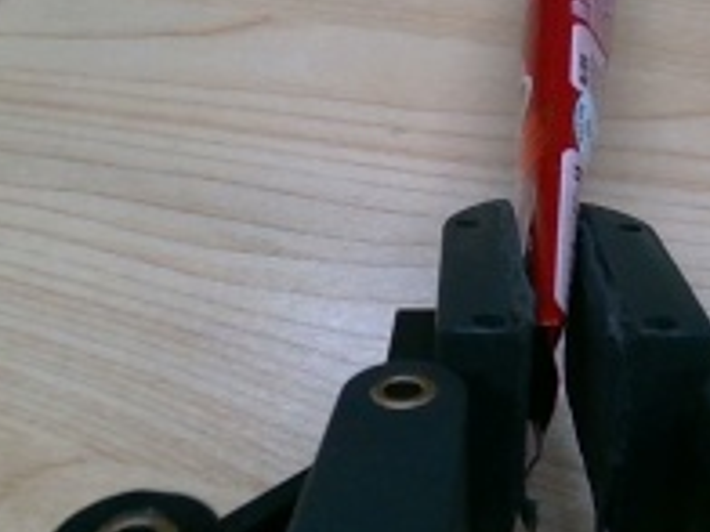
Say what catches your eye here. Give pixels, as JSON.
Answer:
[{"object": "thin red packet", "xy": [570, 45]}]

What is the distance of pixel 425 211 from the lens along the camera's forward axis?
0.463 ft

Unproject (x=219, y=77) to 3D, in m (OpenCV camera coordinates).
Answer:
(-0.027, -0.038, 0.165)

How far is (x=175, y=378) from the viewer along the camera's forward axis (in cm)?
13.1

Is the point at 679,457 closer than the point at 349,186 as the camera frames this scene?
Yes

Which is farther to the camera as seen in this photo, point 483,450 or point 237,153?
point 237,153

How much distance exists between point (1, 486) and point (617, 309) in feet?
0.315

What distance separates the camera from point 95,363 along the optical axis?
0.442 feet

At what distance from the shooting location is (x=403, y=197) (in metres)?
0.143

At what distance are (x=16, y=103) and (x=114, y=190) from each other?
0.108 ft

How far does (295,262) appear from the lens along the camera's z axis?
5.48 inches

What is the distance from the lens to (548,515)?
0.110m

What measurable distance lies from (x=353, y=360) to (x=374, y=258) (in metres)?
0.019

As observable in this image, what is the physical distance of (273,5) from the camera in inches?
6.87

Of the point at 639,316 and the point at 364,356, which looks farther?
the point at 364,356

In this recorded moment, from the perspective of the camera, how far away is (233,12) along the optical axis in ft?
0.573

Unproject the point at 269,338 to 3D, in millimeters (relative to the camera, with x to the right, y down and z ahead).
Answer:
(-13, 12, 132)

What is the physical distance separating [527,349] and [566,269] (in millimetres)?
18
